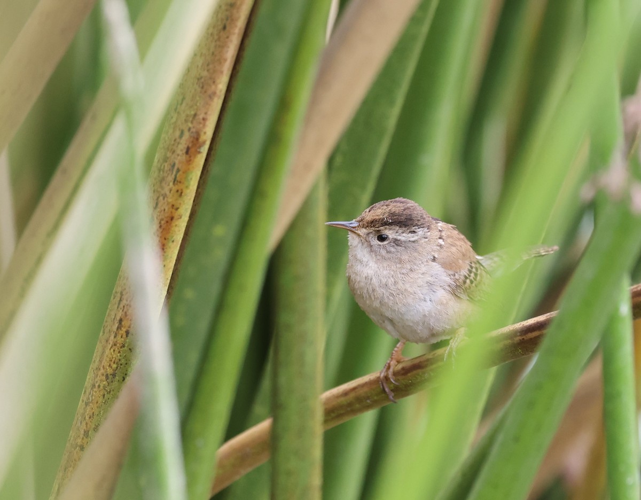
Prompt: quick q: the spot at pixel (224, 383) farther from cam than the small brown bird located at (416, 275)?
Response: nope

Prompt: Can you estimate how far the spot at pixel (99, 269) is from the small brown bird located at (416, 275)?
Response: It's about 17.2 cm.

Prompt: Is the spot at pixel (99, 269) nearer to the camera than the spot at pixel (529, 231), or the other way round?
Response: That would be the spot at pixel (529, 231).

Prompt: distance from camera to the spot at pixel (320, 124)?
Response: I'd estimate 29.8 cm.

Prompt: The spot at pixel (529, 231) is how far from the spot at pixel (320, 124)?
Response: Straight line: 9.4 cm.

